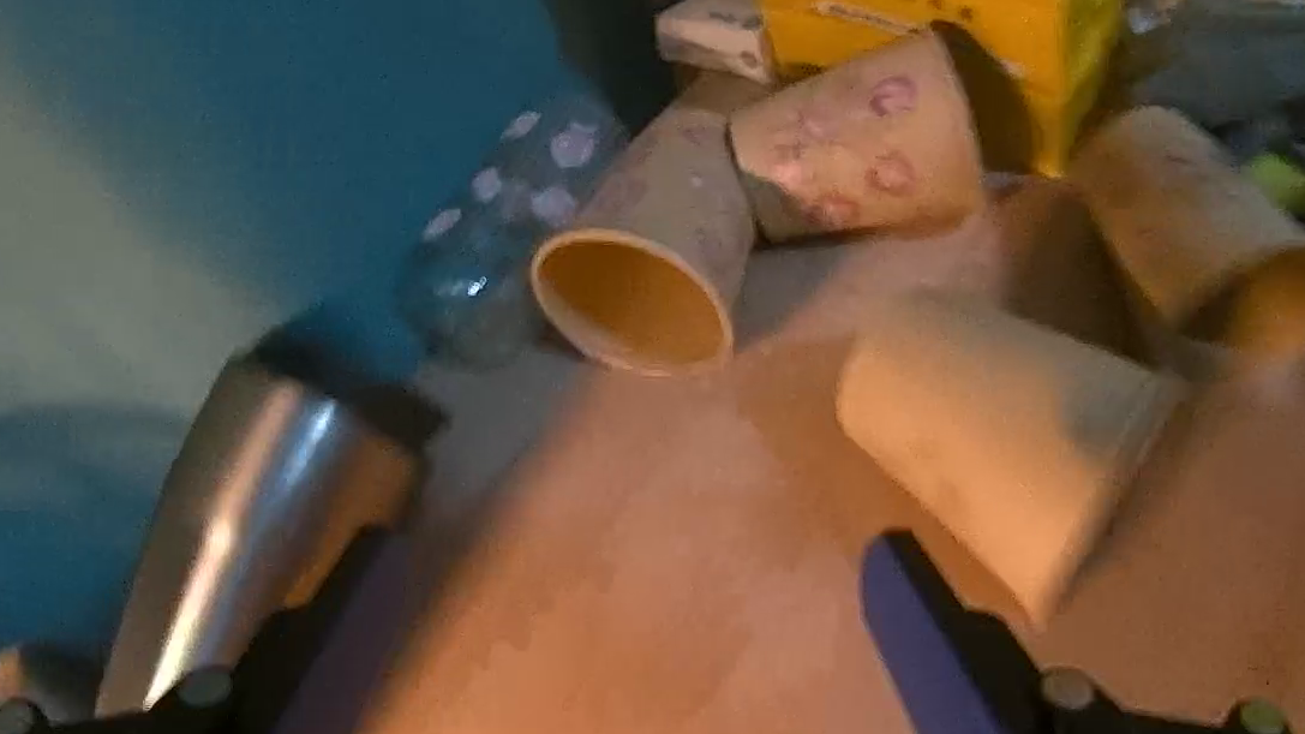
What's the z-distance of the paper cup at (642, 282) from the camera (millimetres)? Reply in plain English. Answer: The camera sees the paper cup at (642, 282) at a depth of 277 millimetres.
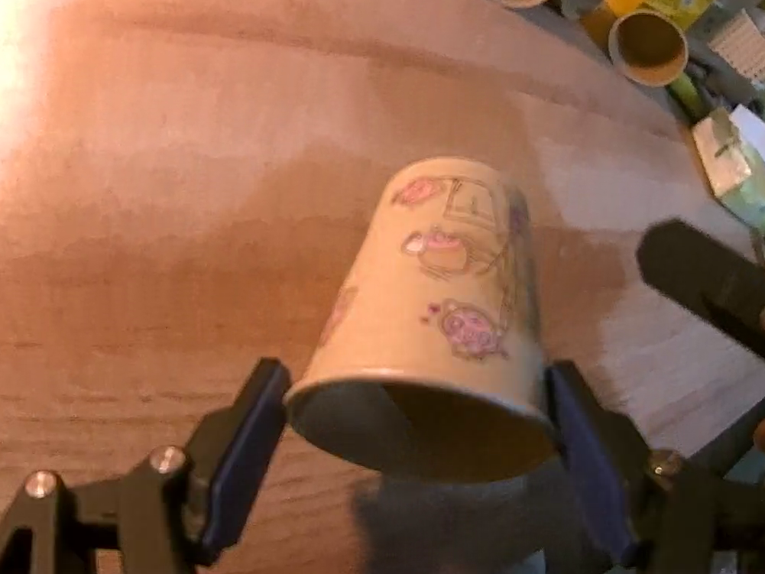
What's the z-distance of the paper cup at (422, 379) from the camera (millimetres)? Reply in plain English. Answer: The camera sees the paper cup at (422, 379) at a depth of 87 millimetres.
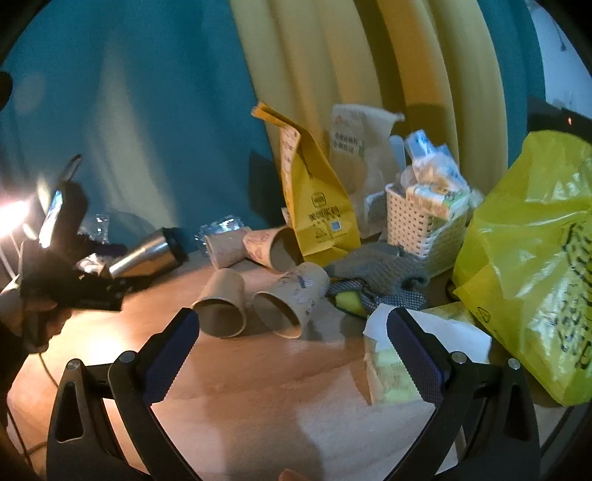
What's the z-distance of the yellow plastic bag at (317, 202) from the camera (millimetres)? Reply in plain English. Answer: The camera sees the yellow plastic bag at (317, 202) at a depth of 306 millimetres.
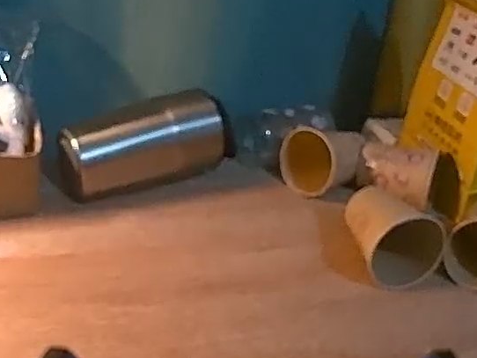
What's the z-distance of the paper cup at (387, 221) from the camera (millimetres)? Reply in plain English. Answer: The camera sees the paper cup at (387, 221) at a depth of 436 millimetres.
